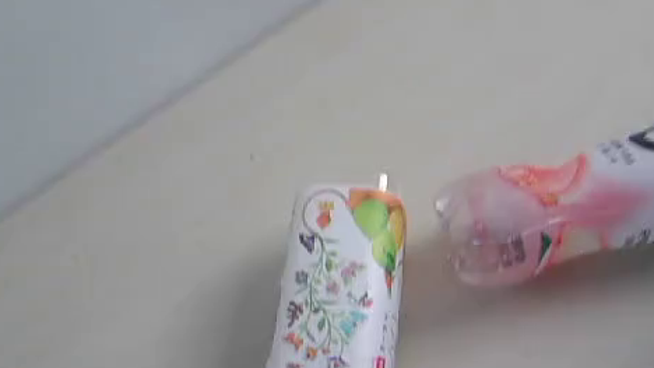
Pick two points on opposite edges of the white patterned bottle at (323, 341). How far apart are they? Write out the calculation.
Physical size ≈ 6.2 cm
Edges: (273, 337), (396, 347)
Apparent size = √((396 − 273)² + (347 − 337)²) = 123 px
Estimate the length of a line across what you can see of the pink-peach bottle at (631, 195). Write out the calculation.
Physical size ≈ 5.8 cm
Edges: (616, 139), (644, 243)
Apparent size = √((644 − 616)² + (243 − 139)²) = 108 px
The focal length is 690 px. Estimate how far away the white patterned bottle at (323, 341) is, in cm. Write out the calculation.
Distance = focal length × physical size ÷ apparent size = 690 × 6.2 ÷ 123 = 34.8 cm
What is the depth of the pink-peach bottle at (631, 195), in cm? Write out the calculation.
Distance = focal length × physical size ÷ apparent size = 690 × 5.8 ÷ 108 = 37.1 cm
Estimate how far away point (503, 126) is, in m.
0.45
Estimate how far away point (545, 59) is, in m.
0.47
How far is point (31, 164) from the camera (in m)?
0.44
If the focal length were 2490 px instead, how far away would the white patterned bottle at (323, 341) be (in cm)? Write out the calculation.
Distance = focal length × physical size ÷ apparent size = 2490 × 6.2 ÷ 123 = 125.5 cm
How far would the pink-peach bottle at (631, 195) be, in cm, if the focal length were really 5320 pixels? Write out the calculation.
Distance = focal length × physical size ÷ apparent size = 5320 × 5.8 ÷ 108 = 285.7 cm
